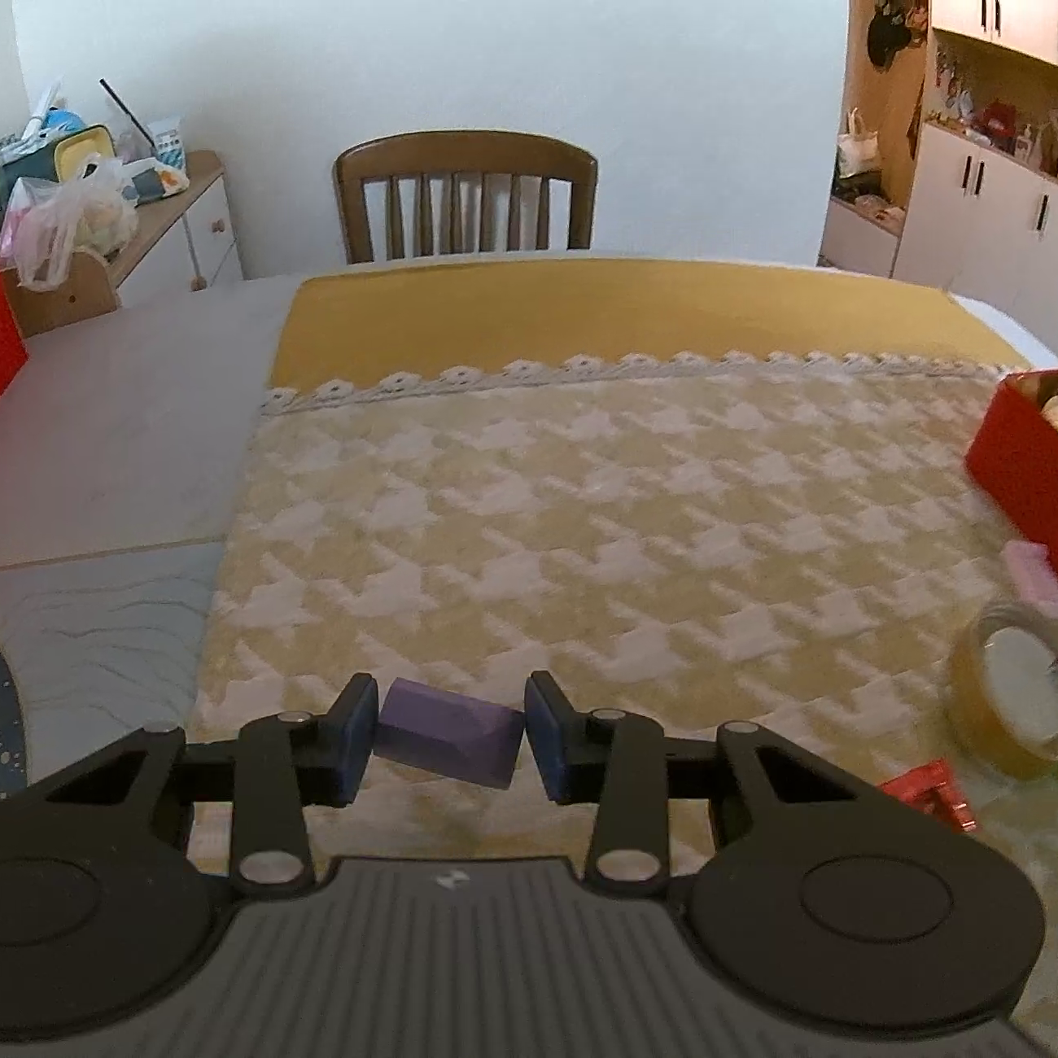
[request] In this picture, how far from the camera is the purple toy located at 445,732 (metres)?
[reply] I'd say 0.128 m.
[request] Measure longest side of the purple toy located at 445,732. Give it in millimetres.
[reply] 32 mm, roughly.
